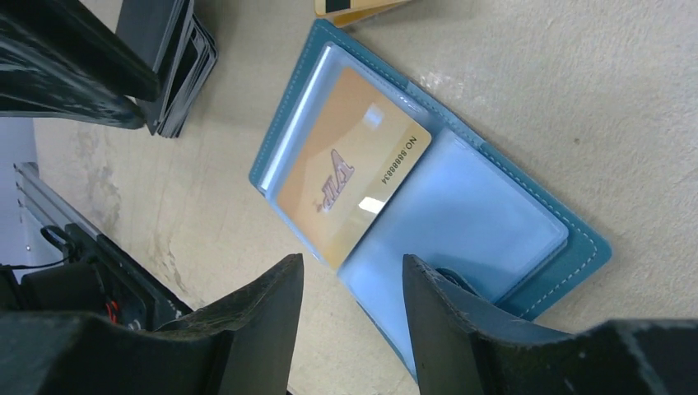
If I wanted my jaws lined up with the gold card @ (367,143), how far would I slide sideways?
0.007 m right
Would the hand remain short of the gold card @ (367,143) following a 0.08 m forward move along its axis?
A: No B: Yes
A
